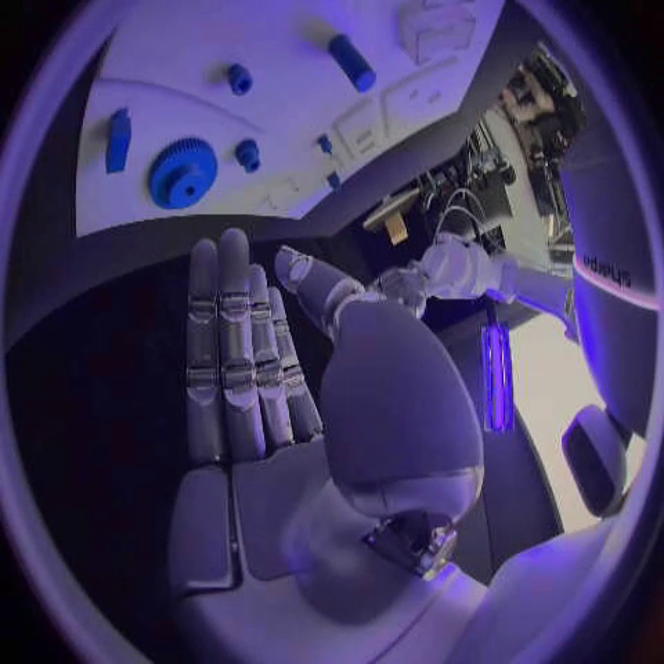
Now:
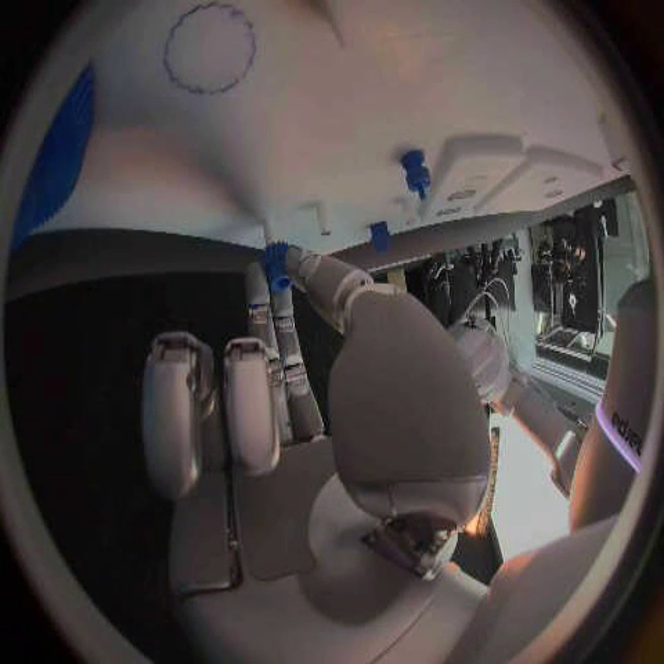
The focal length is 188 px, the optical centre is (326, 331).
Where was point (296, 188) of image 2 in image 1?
[278, 176]
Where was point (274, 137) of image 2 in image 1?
[264, 162]
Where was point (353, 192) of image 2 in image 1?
[305, 166]
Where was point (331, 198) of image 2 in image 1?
[295, 173]
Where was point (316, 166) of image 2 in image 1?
[282, 164]
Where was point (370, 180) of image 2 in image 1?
[309, 157]
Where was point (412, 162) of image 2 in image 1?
[321, 142]
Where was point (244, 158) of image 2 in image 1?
[255, 172]
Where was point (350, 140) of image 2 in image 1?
[291, 149]
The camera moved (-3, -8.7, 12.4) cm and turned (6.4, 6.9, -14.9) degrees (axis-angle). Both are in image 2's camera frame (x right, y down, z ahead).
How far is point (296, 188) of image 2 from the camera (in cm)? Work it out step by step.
In image 1: (278, 176)
Lens distortion: too large to triangulate
Depth ≈ 9.8 cm
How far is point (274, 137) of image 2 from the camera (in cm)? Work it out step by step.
In image 1: (264, 162)
Lens distortion: too large to triangulate
Depth ≈ 5.7 cm
